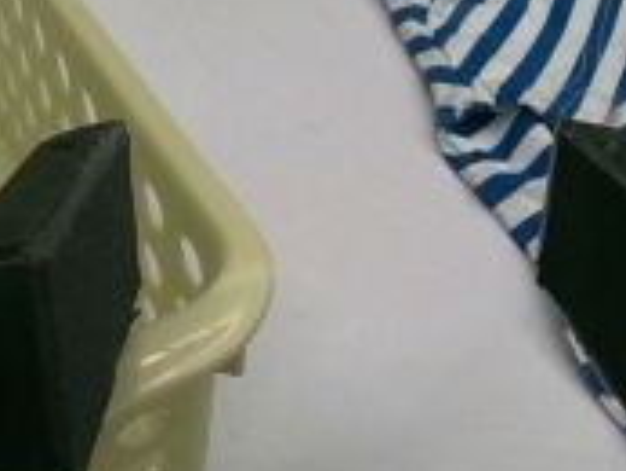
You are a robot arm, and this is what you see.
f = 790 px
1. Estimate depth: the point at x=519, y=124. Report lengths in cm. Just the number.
26.9
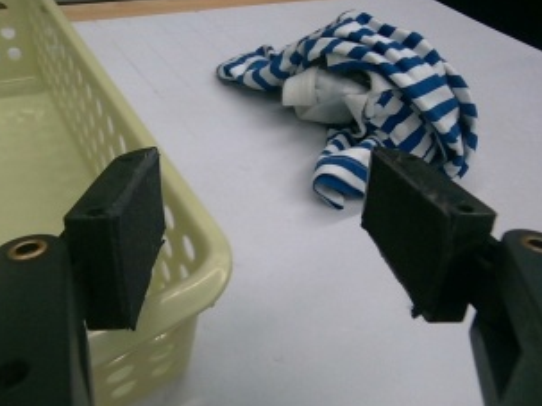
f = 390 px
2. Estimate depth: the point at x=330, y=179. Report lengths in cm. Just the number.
24.1
